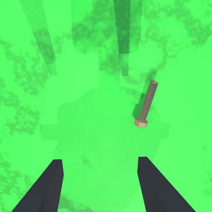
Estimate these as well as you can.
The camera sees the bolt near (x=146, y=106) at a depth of 12.6 centimetres.
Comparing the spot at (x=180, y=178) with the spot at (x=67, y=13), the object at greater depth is the spot at (x=180, y=178).
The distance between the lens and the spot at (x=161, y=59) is 12.0 centimetres.
